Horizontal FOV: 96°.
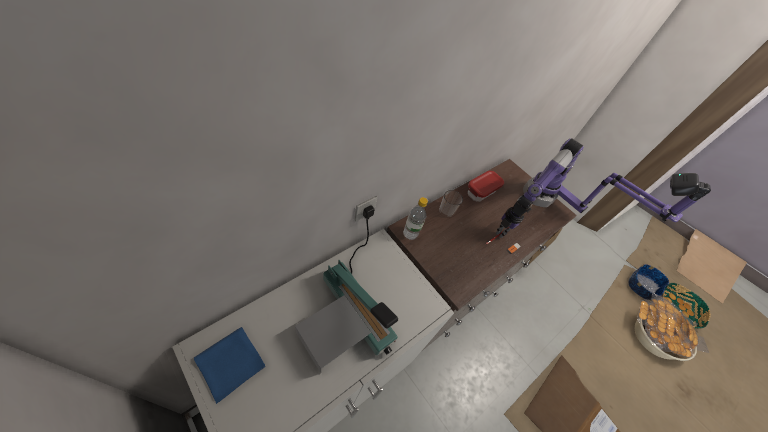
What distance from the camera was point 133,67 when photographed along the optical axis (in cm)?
46.6

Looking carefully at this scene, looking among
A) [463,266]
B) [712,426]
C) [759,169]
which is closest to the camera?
[463,266]

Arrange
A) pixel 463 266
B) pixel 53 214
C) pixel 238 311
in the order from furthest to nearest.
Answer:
1. pixel 463 266
2. pixel 238 311
3. pixel 53 214

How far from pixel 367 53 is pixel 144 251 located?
0.611 metres

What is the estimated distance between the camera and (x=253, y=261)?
991mm

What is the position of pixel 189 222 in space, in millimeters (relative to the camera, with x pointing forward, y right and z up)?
(730, -411, -14)

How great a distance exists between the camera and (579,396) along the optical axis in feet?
6.201

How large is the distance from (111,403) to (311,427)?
0.547 m

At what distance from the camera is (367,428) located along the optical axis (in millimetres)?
1664

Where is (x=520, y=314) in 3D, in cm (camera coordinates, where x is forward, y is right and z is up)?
(214.1, 84.6, -61.1)

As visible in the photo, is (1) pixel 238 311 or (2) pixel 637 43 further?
(2) pixel 637 43

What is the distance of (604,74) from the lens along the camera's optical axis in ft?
5.861

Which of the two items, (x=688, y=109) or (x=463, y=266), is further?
(x=688, y=109)

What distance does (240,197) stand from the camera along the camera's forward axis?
0.771 metres

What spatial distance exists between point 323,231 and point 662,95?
2.048 m

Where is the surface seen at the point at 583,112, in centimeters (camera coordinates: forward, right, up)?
(206.5, 119.3, 61.9)

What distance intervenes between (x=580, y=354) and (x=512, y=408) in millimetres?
573

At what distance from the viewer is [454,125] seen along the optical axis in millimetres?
1160

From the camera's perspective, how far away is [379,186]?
1.139 m

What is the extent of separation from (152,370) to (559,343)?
205.0cm

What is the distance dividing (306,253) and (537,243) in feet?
3.151

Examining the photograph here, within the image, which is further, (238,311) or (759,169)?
(759,169)

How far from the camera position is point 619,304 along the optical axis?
228.8cm
